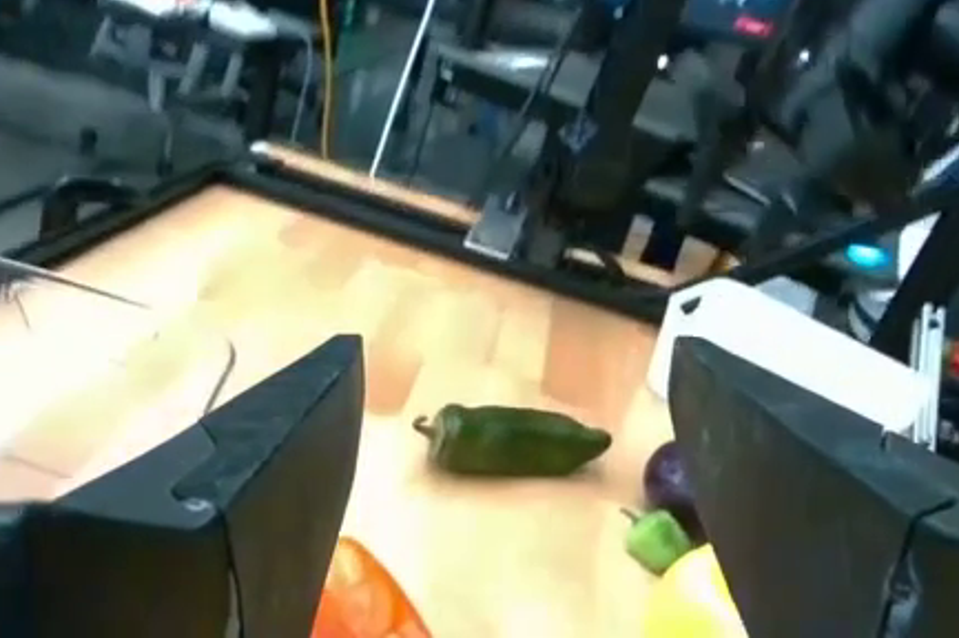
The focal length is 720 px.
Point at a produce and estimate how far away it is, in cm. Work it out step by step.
Position in the image: (492, 439)
Opposite edges: (509, 475), (512, 408)
Size in pixels = √((512 - 509)² + (475 - 408)²) = 67 px
Real size ≈ 4.2 cm
Distance from the camera = focal length · real size / size in pixels = 720 · 4.2 / 67 = 45.1 cm
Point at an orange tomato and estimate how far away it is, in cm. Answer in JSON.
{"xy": [359, 583], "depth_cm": 32.3}
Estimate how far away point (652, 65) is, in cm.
65.4
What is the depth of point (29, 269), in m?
0.53
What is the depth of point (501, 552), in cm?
41.1
